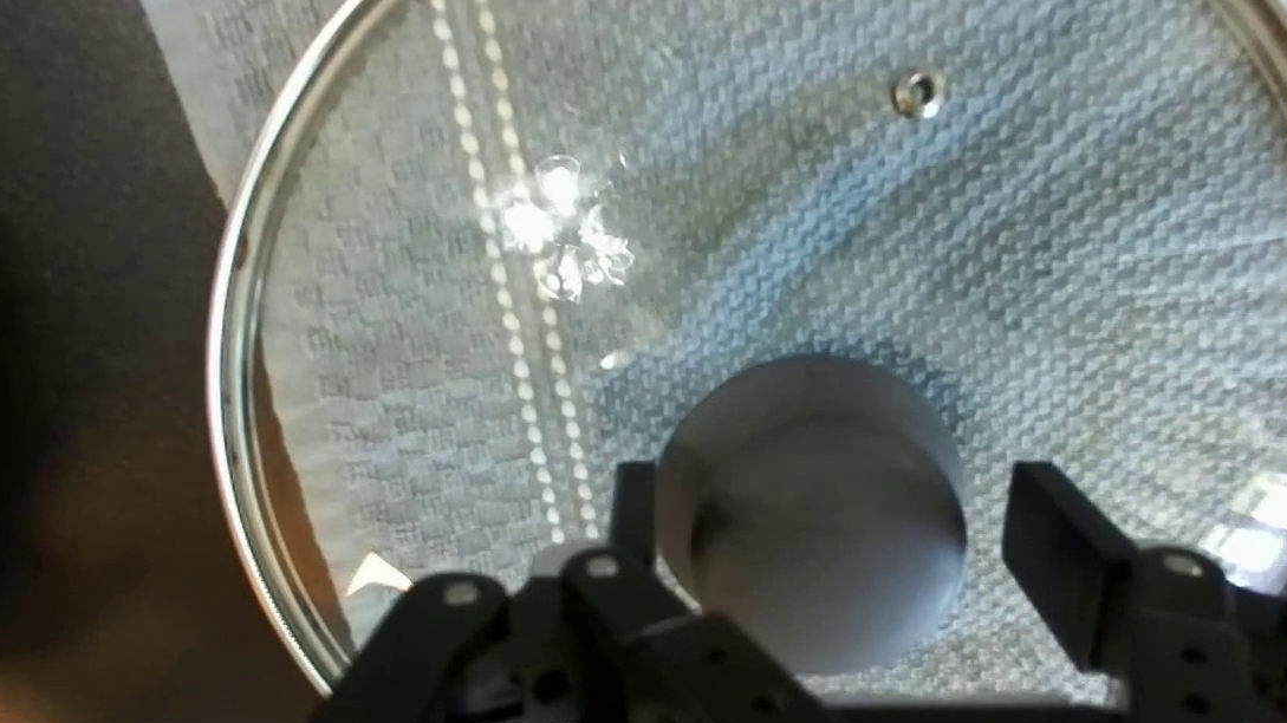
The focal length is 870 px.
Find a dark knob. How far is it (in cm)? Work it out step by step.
Position in the image: (827, 532)
Endpoints: (801, 355), (820, 675)
Size in the image = √((820 − 801)² + (675 − 355)²) = 321 px
Physical size ≈ 6.3 cm
Depth = focal length × physical size ÷ size in the image = 870 × 6.3 ÷ 321 = 17.1 cm
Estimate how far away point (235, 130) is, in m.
0.18
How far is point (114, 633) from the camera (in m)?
0.23
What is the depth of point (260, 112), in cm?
17.5
